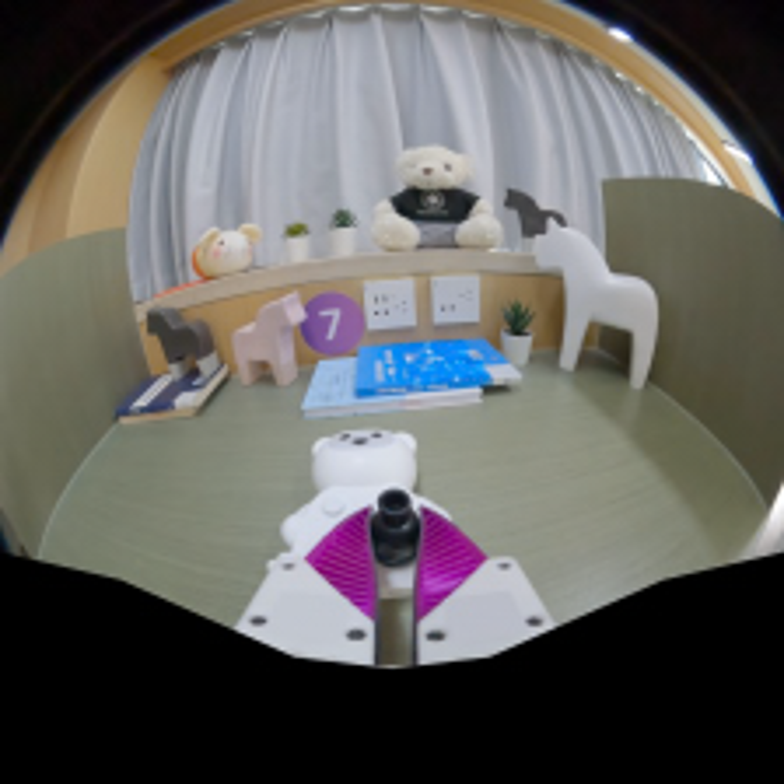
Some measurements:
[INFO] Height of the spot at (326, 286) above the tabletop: 6 inches
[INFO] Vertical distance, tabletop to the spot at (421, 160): 15 inches
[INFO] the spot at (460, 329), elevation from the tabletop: 2 inches
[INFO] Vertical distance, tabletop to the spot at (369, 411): 0 inches
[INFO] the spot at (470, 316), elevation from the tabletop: 3 inches
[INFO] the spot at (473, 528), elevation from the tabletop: 0 inches
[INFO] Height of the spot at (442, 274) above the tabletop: 6 inches
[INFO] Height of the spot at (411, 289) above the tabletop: 5 inches
